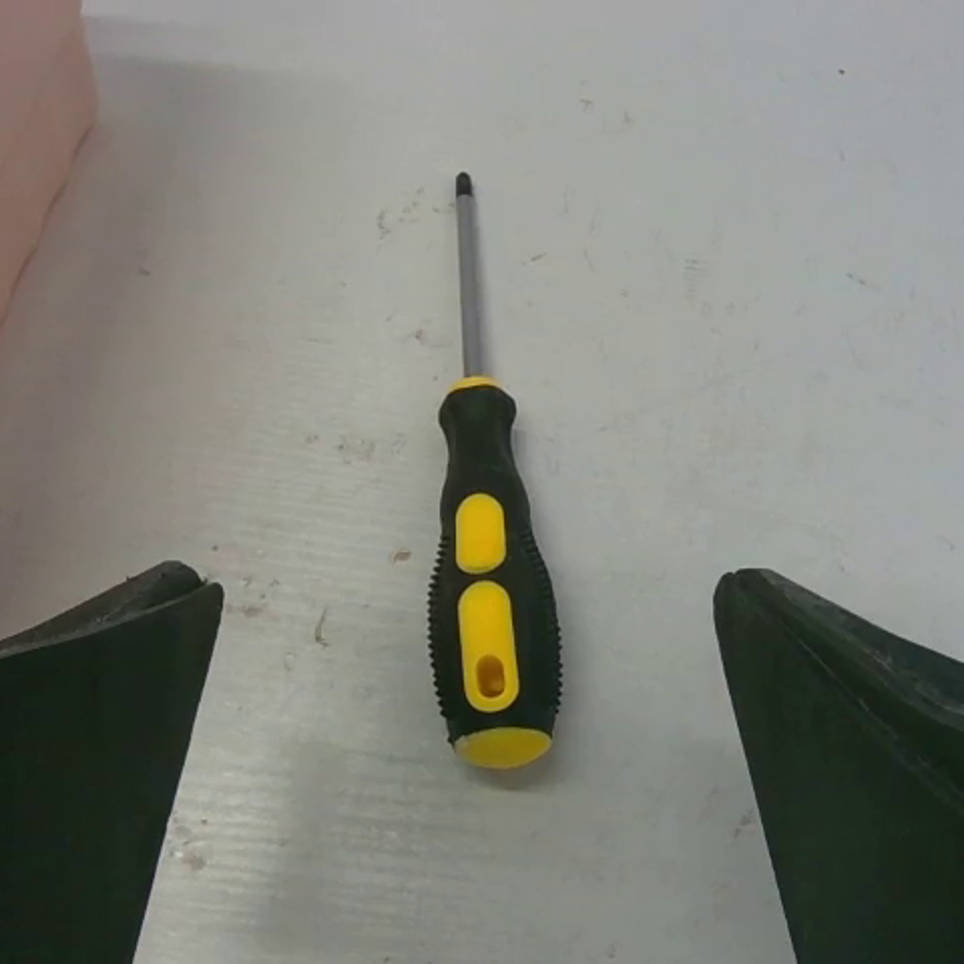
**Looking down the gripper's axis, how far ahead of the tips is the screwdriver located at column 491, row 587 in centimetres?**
2.5

